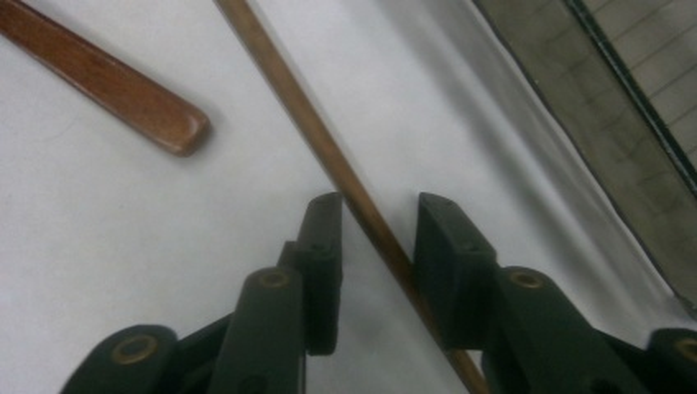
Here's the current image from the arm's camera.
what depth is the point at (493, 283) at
6.8 cm
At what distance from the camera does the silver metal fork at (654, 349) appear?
There isn't a silver metal fork in this view.
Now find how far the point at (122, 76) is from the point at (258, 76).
3.9 cm
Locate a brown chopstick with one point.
(329, 148)
